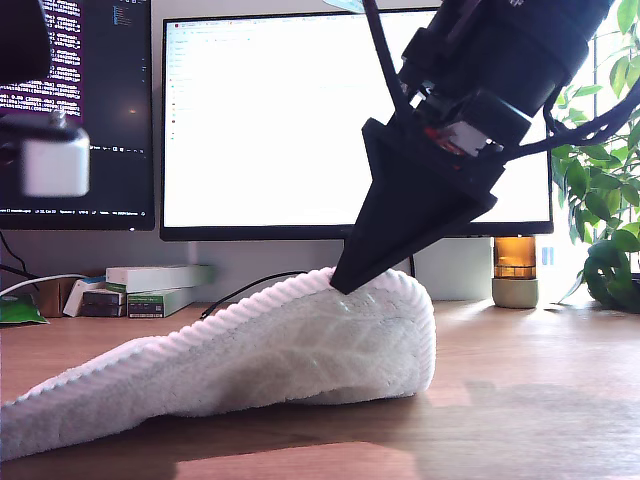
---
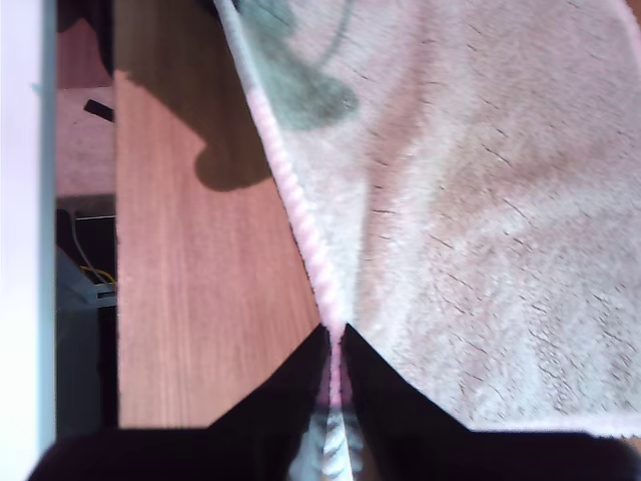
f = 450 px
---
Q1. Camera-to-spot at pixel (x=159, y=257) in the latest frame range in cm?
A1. approx. 21.1 cm

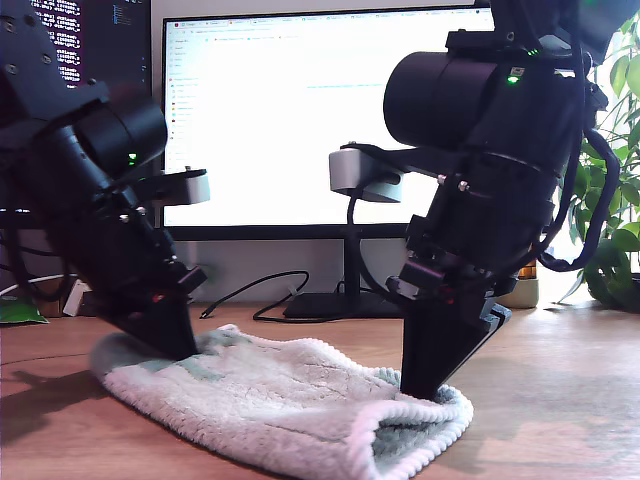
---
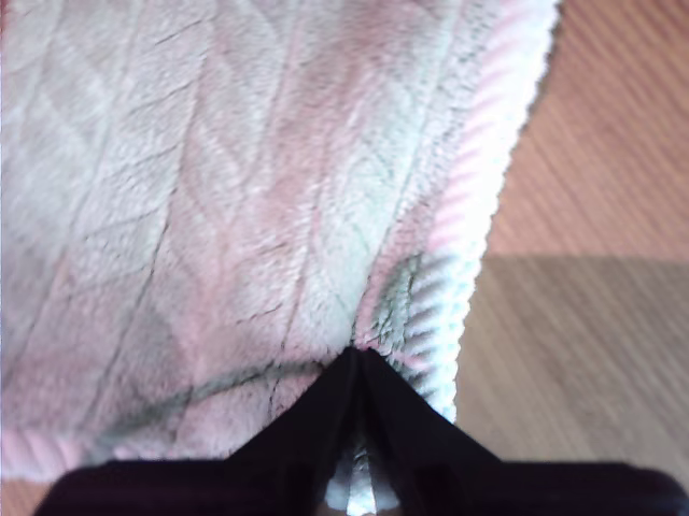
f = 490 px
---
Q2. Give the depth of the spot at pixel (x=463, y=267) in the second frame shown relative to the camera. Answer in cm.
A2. approx. 23.1 cm

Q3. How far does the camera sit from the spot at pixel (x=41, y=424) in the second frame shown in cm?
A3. approx. 19.0 cm

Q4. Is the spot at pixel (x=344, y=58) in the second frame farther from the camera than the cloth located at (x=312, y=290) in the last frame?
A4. yes

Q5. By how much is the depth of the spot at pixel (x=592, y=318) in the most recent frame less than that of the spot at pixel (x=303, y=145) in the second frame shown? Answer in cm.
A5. 9.9 cm

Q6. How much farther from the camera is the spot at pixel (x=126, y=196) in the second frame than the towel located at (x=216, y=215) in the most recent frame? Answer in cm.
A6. 8.0 cm

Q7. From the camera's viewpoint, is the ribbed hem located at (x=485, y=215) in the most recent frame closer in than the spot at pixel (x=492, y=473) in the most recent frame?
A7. no

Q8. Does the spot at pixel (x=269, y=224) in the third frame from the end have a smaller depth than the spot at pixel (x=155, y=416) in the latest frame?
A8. no

